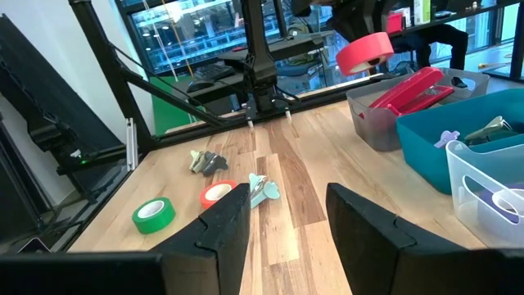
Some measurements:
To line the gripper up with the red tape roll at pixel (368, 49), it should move ten centimetres to the right and six centimetres up.
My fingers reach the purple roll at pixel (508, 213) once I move twenty centimetres to the right, eight centimetres down and ten centimetres forward.
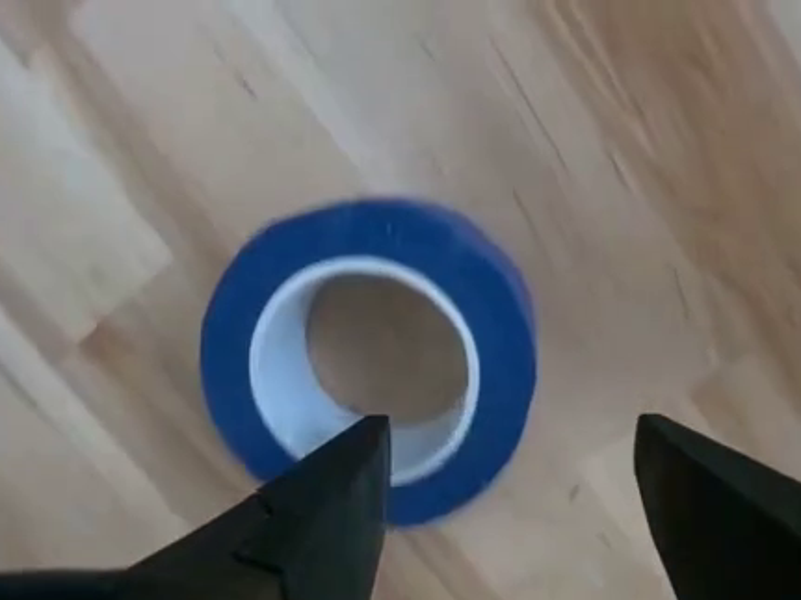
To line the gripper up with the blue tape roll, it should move two centimetres to the left and four centimetres up.
